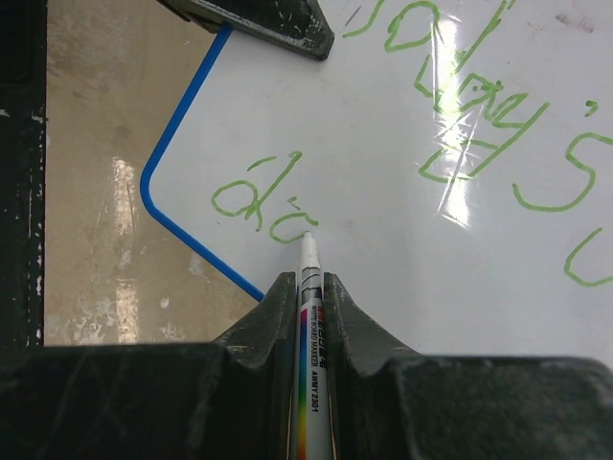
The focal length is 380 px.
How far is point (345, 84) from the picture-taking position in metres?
0.174

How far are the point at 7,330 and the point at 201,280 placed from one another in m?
0.177

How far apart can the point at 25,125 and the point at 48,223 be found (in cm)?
10.5

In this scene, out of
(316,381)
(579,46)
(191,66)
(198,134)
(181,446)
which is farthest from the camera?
(191,66)

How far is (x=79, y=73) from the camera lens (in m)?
0.402

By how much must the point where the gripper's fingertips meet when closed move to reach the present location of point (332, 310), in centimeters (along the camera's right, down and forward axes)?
(0.7, 0.3, -4.5)

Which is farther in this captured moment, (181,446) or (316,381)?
(316,381)

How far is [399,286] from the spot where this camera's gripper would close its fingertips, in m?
0.051

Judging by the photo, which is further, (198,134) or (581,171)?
(198,134)

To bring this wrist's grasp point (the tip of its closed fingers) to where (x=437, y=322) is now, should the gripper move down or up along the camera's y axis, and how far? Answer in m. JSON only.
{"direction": "down", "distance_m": 0.023}

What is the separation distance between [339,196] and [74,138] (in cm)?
34.5

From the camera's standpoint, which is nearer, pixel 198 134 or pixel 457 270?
pixel 457 270

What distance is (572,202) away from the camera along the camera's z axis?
15.6 cm

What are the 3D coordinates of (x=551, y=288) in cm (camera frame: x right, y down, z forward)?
(10.3, 2.3, 16.2)

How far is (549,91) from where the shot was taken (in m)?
0.153

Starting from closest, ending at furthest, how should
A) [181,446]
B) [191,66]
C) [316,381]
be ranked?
[181,446], [316,381], [191,66]

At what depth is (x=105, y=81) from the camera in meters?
0.407

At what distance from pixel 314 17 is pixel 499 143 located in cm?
9.8

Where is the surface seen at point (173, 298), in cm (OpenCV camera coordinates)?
(-14.3, 6.3, 38.2)

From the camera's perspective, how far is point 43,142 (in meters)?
0.380

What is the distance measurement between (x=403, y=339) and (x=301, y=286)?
0.230 feet

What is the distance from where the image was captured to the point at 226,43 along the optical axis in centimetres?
18.6

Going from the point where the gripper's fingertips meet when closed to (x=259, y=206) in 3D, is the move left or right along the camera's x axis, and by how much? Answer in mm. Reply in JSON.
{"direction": "left", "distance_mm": 27}

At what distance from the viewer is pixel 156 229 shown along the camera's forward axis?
39.1 centimetres

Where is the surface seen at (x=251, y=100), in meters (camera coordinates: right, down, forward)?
(-0.031, -0.068, 0.187)

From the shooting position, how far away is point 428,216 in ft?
0.562

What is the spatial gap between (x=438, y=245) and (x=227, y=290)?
0.274m
